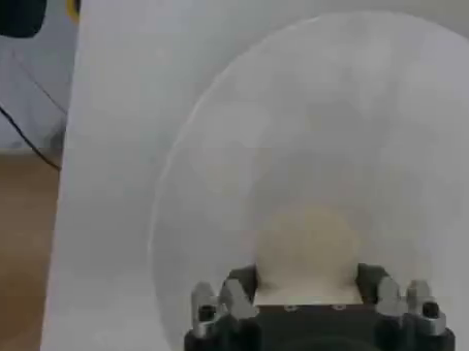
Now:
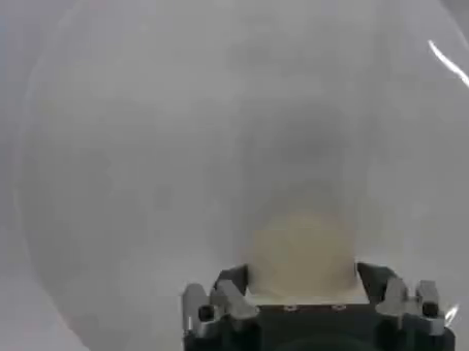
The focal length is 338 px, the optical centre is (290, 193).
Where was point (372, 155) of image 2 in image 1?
[456, 227]
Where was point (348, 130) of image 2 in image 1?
[438, 202]
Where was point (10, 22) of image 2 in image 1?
[162, 73]
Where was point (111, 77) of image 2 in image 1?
[244, 132]
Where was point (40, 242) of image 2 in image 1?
[161, 278]
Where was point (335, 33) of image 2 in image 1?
[438, 115]
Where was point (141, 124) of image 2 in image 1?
[261, 176]
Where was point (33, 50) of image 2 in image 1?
[176, 98]
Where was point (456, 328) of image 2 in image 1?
out of view
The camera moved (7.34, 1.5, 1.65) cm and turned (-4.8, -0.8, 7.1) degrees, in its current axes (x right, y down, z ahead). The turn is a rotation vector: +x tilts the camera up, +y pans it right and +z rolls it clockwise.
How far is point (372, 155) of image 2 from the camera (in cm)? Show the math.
Match in image 1: (456, 227)
Lens distortion: small
Without the rotation = (456, 227) rotated by (4.8, 0.8, -7.1) degrees = (463, 178)
Parallax in x = 463 - 372 = 91 px
Pixels from centre = 463 - 290 = 173 px
Depth = (focal length * move right - pixels from centre * move ahead) / parallax = (338 * 7.34 - 173 * 1.65) / 91 = (2480.92 - 285.45) / 91 = 2195.47 / 91 = 24.1 cm
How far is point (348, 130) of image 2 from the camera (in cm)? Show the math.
Match in image 1: (438, 202)
Lens distortion: small
Without the rotation = (438, 202) rotated by (4.8, 0.8, -7.1) degrees = (442, 155)
Parallax in x = 442 - 348 = 94 px
Pixels from centre = 442 - 290 = 152 px
Depth = (focal length * move right - pixels from centre * move ahead) / parallax = (338 * 7.34 - 152 * 1.65) / 94 = (2480.92 - 250.8) / 94 = 2230.12 / 94 = 23.7 cm
